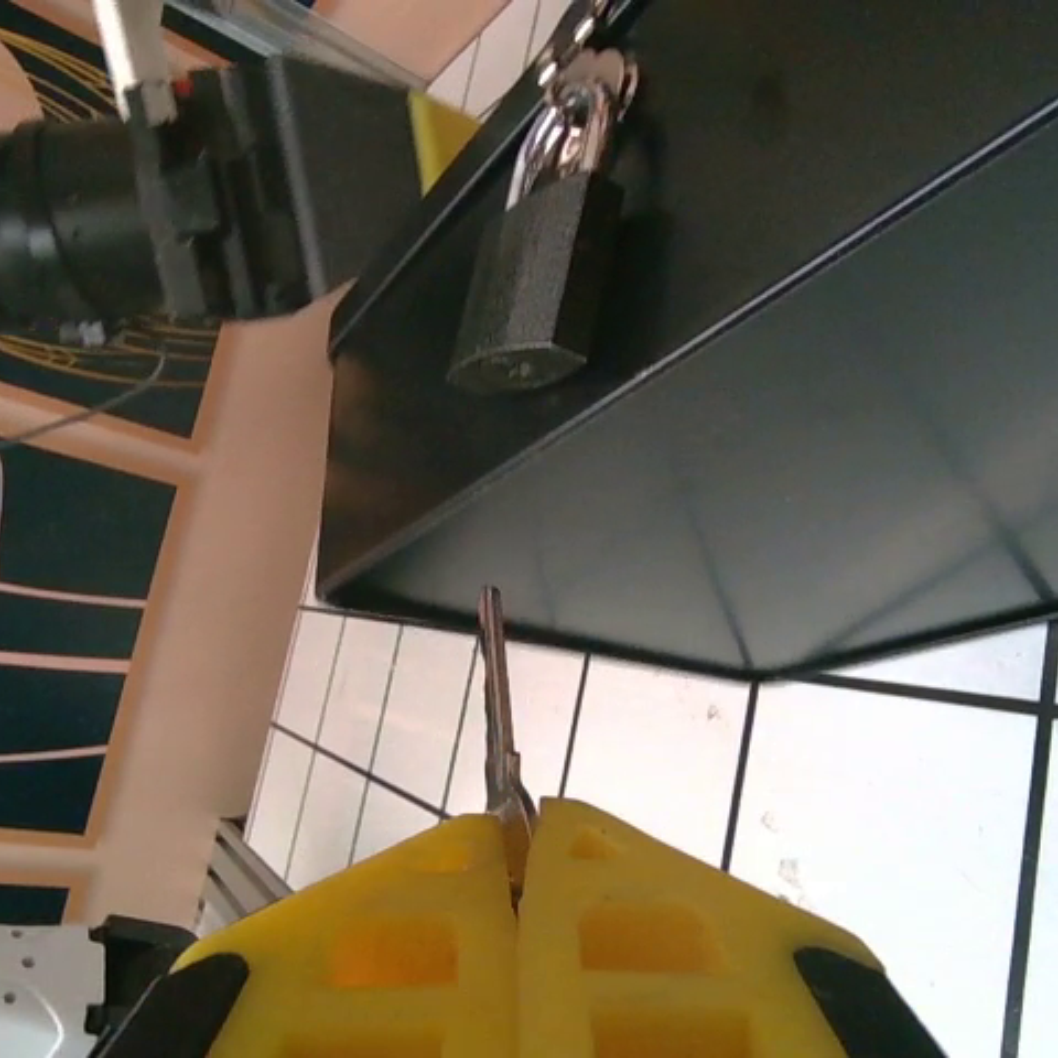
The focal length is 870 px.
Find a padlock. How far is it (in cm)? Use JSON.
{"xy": [545, 252], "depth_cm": 13.8}
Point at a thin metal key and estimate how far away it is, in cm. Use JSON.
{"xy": [510, 803], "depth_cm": 8.8}
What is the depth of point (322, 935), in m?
0.068
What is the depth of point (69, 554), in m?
0.722
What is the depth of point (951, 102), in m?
0.094
